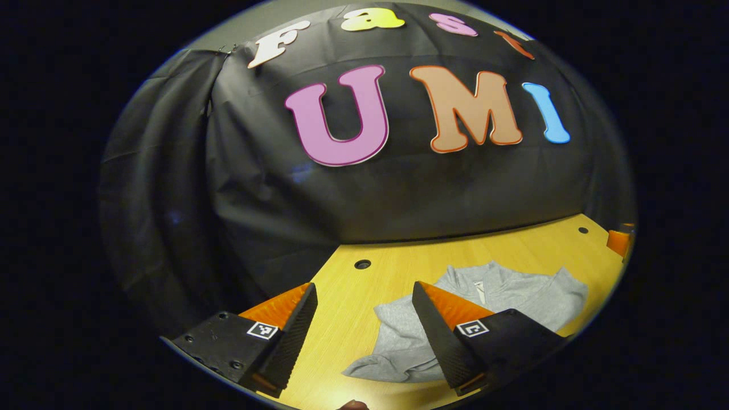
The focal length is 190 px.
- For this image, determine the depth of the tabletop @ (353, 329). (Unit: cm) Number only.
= 29
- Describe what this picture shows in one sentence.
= A fisheye view from a gripper shows a grey garment lying on a wooden table, with colourful letters spelling "Fast UMI" on a black cloth behind it.
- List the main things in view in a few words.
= Gripper fingers, grey garment, wooden table, colourful letters, black cloth
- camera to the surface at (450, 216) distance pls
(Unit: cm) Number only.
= 49
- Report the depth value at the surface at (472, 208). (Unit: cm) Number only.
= 46
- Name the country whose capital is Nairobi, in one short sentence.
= Nairobi is the capital of Kenya.
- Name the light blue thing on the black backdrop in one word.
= Letter
